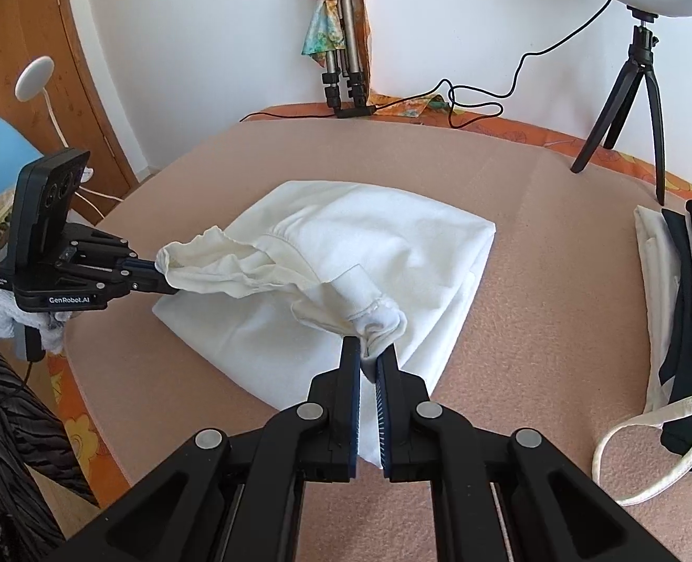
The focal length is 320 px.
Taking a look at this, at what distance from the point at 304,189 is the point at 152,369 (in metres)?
0.217

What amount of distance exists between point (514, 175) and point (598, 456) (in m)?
0.287

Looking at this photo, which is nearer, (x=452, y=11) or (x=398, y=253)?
(x=398, y=253)

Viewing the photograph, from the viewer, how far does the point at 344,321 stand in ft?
0.423

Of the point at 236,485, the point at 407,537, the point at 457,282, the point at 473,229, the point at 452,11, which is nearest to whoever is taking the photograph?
the point at 236,485

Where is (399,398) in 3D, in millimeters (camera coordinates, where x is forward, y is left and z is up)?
(86, -15, -33)

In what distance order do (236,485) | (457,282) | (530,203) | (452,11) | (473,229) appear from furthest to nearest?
1. (452,11)
2. (530,203)
3. (473,229)
4. (457,282)
5. (236,485)

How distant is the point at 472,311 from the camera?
21.0 cm

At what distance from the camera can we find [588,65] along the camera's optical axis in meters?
0.269

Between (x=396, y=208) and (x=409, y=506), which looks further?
(x=396, y=208)

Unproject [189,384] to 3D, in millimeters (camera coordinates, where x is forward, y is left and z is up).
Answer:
(207, 113, -76)

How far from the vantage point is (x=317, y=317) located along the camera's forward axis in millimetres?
139

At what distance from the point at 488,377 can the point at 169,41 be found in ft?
3.769

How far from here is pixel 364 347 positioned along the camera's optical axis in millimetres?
116

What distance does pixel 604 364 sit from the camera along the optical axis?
15.8 centimetres

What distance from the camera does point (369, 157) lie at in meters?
0.374

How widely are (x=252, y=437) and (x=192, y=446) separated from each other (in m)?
0.016

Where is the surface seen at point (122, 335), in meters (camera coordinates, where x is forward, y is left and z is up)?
(0.253, 0.214, -0.054)

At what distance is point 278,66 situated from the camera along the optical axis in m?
0.584

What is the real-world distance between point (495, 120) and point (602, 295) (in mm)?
337

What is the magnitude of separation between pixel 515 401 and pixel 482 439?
0.118 m

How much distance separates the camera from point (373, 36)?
42.9 cm
